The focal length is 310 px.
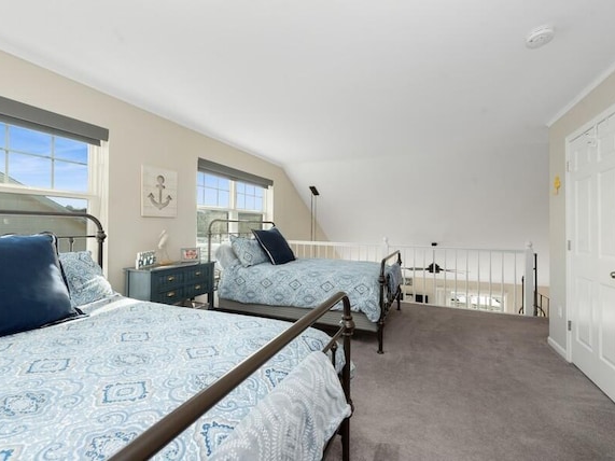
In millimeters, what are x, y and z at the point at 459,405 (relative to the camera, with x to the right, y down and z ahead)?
(1003, 1154, 2003)

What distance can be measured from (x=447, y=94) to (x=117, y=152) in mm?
3041

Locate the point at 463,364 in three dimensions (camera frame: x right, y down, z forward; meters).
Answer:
(1.34, 1.15, 2.60)

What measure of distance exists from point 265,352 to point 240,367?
104mm

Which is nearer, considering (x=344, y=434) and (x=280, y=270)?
(x=344, y=434)

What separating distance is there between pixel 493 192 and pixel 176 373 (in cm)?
526

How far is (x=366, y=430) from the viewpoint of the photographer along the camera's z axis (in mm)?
1771

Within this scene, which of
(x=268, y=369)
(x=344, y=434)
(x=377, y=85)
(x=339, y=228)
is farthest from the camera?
(x=339, y=228)

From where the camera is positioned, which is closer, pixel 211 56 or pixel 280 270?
pixel 211 56

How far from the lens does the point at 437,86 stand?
2526 mm

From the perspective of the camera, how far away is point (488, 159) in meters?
4.43

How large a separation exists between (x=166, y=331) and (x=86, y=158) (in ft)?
7.03

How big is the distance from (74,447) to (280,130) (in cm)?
352

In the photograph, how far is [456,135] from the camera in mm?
3734

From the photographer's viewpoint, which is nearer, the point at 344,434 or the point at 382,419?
the point at 344,434

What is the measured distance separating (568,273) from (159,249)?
391 cm

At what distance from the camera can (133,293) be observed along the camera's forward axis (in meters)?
2.88

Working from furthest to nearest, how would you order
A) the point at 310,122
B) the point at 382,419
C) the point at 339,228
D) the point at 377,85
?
1. the point at 339,228
2. the point at 310,122
3. the point at 377,85
4. the point at 382,419

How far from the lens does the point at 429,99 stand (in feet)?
9.13

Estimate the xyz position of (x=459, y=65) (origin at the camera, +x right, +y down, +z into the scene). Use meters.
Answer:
(1.10, -1.20, 2.20)

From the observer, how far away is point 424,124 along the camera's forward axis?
342 cm

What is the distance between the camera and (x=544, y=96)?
2.62 meters

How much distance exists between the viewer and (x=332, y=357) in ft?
4.82
